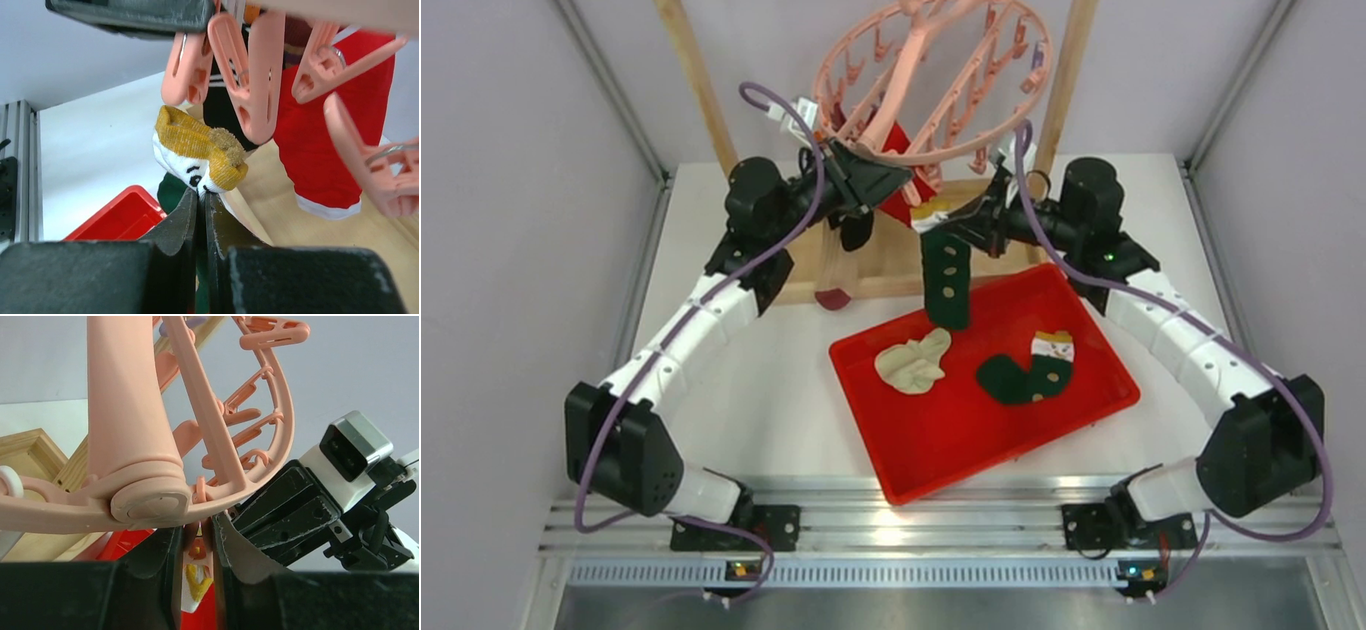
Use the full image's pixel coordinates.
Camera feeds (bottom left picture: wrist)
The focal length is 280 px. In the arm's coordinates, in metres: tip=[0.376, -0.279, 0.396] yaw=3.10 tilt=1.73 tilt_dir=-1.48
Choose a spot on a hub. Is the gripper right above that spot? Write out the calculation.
Hub: at (152, 504)
Going straight down, the gripper lands at: (197, 514)
Gap right in the image ~ -0.041 m
Gap up in the image ~ -0.045 m, ignoring height (the point only appears above the landing spot because of the viewpoint)
Image right, in the arm's axes = (cos(yaw), sin(yaw)) = (cos(3.10), sin(3.10)) = (-0.999, 0.042)
Image up, in the arm's axes = (-sin(yaw), cos(yaw)) = (-0.042, -0.999)
Move = gap right * image right + gap up * image up = -0.041 * (-0.999, 0.042) + (-0.045) * (-0.042, -0.999) = (0.043, 0.043) m
Target = tip + move = (0.376, -0.279) + (0.043, 0.043) = (0.419, -0.236) m
Distance to move = sqrt(0.043**2 + 0.043**2) = 0.061 m
Lined up (within 0.02 m)? 0.061 >= 0.02, so no
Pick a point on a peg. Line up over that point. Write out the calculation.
Peg: at (195, 529)
Going straight down, the gripper lands at: (197, 514)
Gap right in the image ~ -0.007 m
Gap up in the image ~ -0.020 m
Image right, in the arm's axes = (cos(yaw), sin(yaw)) = (cos(3.10), sin(3.10)) = (-0.999, 0.042)
Image up, in the arm's axes = (-sin(yaw), cos(yaw)) = (-0.042, -0.999)
Move = gap right * image right + gap up * image up = -0.007 * (-0.999, 0.042) + (-0.020) * (-0.042, -0.999) = (0.008, 0.020) m
Target = tip + move = (0.376, -0.279) + (0.008, 0.020) = (0.384, -0.259) m
Distance to move = sqrt(0.008**2 + 0.020**2) = 0.022 m
Already lined up (within 0.02 m)? 0.022 >= 0.02, so no
